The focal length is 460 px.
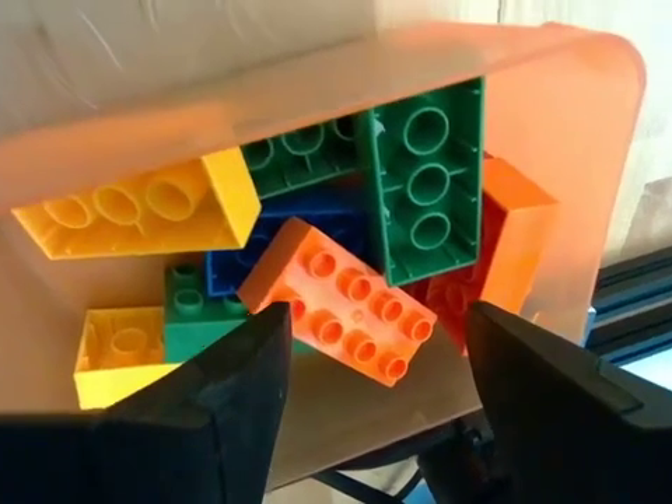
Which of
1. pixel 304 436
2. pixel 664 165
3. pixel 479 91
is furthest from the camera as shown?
pixel 664 165

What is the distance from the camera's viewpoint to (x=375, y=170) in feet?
0.408

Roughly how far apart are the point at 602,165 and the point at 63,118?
15.6 centimetres

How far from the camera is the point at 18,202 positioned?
0.082m

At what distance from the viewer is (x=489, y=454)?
0.611 feet

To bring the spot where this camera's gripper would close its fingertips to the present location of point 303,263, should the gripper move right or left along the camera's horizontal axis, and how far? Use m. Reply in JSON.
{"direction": "left", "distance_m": 0.021}

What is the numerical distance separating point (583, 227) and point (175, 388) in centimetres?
12.5

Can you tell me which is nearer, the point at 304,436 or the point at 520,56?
the point at 520,56

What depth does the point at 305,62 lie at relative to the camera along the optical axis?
0.141m

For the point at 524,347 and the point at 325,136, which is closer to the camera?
the point at 524,347

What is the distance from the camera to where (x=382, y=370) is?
15.8 cm

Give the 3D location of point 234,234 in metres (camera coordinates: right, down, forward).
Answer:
(-0.026, -0.005, 0.119)

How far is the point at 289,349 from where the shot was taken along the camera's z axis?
9.7 centimetres

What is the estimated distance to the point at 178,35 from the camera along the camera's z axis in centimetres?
13.3

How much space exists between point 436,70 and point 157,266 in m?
0.121

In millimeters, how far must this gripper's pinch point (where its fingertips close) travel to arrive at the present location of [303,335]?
41

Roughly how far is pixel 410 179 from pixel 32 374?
16.6 cm

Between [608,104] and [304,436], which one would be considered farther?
[304,436]

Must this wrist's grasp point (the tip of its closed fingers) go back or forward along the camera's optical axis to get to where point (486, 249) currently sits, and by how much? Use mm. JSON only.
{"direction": "forward", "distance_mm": 34}

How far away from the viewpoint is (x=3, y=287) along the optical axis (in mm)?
158

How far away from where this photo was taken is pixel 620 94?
111mm

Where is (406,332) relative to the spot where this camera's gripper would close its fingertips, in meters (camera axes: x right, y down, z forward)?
(0.013, 0.009, 0.049)

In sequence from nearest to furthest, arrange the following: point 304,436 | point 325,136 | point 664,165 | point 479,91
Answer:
1. point 479,91
2. point 325,136
3. point 304,436
4. point 664,165

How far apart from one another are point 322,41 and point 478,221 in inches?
2.94

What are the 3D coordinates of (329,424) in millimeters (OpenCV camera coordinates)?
(-2, 64, 168)

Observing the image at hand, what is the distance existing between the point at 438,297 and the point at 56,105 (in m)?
0.138

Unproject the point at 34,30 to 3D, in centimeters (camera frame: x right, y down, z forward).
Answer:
(-8.1, -6.0, 12.2)
